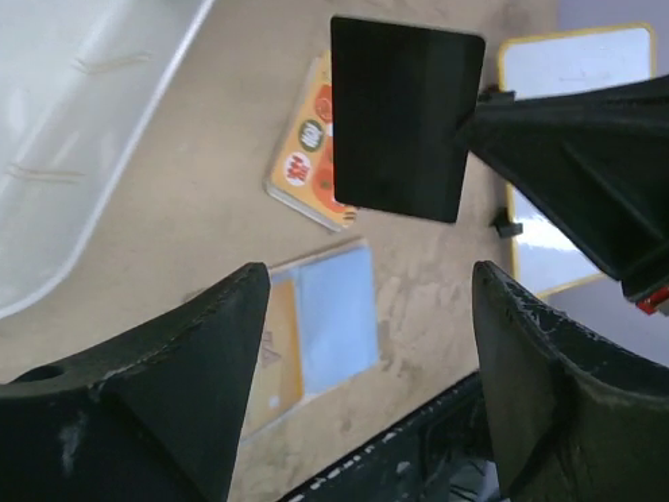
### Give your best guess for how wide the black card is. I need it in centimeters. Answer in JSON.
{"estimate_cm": 5}

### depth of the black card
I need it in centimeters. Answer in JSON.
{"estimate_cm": 19}

